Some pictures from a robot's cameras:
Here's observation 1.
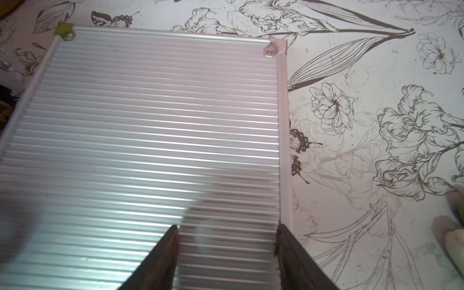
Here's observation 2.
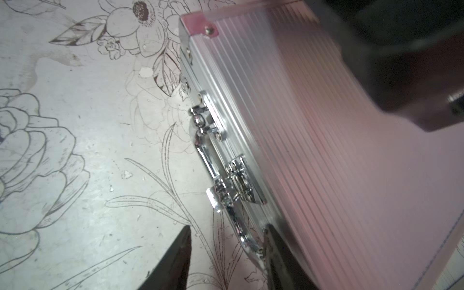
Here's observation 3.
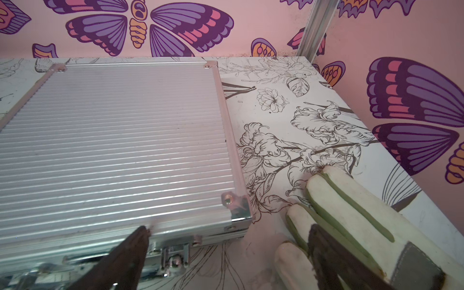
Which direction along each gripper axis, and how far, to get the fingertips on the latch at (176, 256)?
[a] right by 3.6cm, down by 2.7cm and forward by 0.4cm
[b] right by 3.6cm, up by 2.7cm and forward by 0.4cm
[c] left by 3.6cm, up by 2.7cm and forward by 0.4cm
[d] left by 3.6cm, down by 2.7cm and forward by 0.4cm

d

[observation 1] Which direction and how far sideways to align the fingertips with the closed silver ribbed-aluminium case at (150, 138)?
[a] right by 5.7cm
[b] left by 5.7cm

b

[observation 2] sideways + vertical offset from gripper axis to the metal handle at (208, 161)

left by 1.6cm and up by 1.7cm

